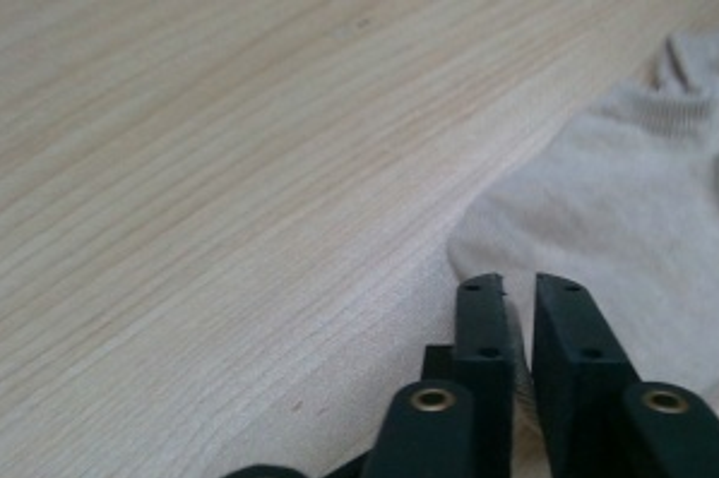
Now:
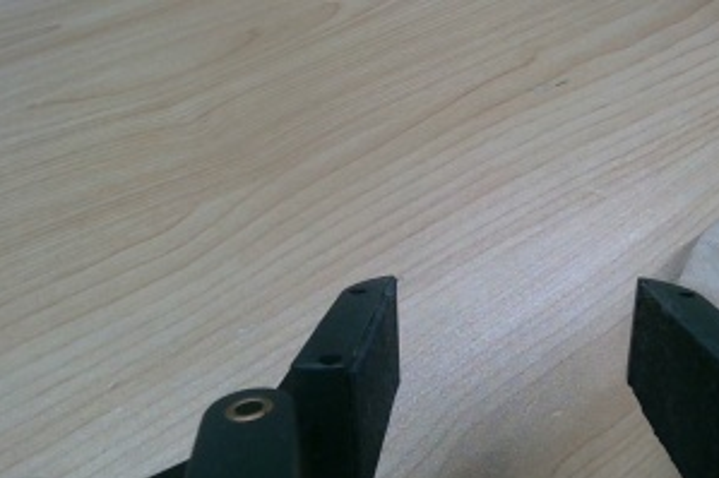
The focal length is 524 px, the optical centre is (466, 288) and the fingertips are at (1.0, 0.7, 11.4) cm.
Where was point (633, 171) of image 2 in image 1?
[434, 122]
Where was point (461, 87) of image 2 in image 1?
[247, 37]
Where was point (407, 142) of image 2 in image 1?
[179, 111]
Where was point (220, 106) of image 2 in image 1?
out of view
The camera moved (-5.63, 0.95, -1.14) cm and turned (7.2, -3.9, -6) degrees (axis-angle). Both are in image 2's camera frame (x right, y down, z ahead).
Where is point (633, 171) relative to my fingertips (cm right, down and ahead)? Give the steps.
Same point in image 1: (434, 122)
Lens distortion: small
With the camera's turn undone = (434, 122) rotated by (-7.2, 3.9, 6) degrees = (484, 192)
Disparity in x = 484 - 633 = -149 px
Pixels from centre = 484 - 466 = 18 px
Depth = (focal length * move right - pixels from centre * move ahead) / disparity = (524 * (-5.63) - 18 * (-1.14)) / (-149) = (-2950.12 - (-20.52)) / (-149) = -2929.6 / (-149) = 19.7 cm
Right of the camera = (x - centre x) * depth / focal length = (633 - 466) * 19.7 / 524 = 6.3 cm
Down from the camera = (y - centre y) * depth / focal length = (171 - 288) * 19.7 / 524 = -4.4 cm
Offset = (right, down, depth) - fingertips = (6.3, -4.4, 19.7) - (1.0, 0.7, 11.4) = (5.3, -5.1, 8.3) cm
Would closing now pinch that exact spot? no
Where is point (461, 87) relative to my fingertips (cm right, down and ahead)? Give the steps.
Same point in image 1: (247, 37)
Lens distortion: small
With the camera's turn undone = (247, 37) rotated by (-7.2, 3.9, 6) degrees = (320, 101)
Disparity in x = 320 - 461 = -141 px
Pixels from centre = 320 - 466 = -146 px
Depth = (focal length * move right - pixels from centre * move ahead) / disparity = (524 * (-5.63) - (-146) * (-1.14)) / (-141) = (-2950.12 - 166.44) / (-141) = -3116.56 / (-141) = 22.1 cm
Right of the camera = (x - centre x) * depth / focal length = (461 - 466) * 22.1 / 524 = -0.2 cm
Down from the camera = (y - centre y) * depth / focal length = (87 - 288) * 22.1 / 524 = -8.5 cm
Offset = (right, down, depth) - fingertips = (-0.2, -8.5, 22.1) - (1.0, 0.7, 11.4) = (-1.2, -9.2, 10.7) cm
Would closing now pinch that exact spot? no
